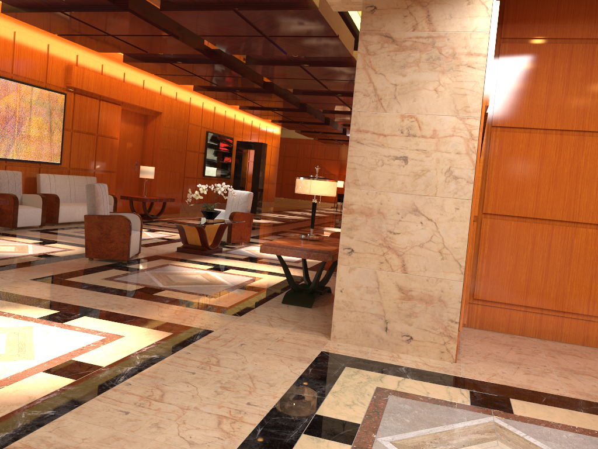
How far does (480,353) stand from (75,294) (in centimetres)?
358

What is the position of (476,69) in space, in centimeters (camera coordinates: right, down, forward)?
(128, -96, 372)

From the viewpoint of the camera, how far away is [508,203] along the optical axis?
4709 millimetres

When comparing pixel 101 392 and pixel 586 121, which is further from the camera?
pixel 586 121

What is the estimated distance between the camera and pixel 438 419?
2814 mm

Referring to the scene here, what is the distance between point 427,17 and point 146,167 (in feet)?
31.3

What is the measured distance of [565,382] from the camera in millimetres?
3587

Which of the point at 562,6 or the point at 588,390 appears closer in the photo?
the point at 588,390

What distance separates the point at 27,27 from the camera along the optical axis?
31.2ft

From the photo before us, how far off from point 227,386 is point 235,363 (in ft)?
1.21

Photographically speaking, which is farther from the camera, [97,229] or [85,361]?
[97,229]

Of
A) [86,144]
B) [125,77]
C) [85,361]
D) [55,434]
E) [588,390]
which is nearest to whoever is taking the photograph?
[55,434]

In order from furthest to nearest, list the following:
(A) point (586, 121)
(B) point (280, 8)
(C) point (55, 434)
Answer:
(B) point (280, 8), (A) point (586, 121), (C) point (55, 434)

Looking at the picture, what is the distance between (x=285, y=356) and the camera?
11.8 ft

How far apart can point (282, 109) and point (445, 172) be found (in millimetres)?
12025

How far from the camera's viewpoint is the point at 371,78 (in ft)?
12.9

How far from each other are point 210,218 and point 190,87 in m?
8.34

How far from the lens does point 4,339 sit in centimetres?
344

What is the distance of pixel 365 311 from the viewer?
398 cm

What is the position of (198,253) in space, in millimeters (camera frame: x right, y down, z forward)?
(-1510, 744, 7757)

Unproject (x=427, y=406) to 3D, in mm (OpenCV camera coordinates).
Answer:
(736, 1163, 2970)

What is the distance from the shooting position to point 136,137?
44.7ft

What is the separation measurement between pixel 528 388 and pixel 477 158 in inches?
62.8
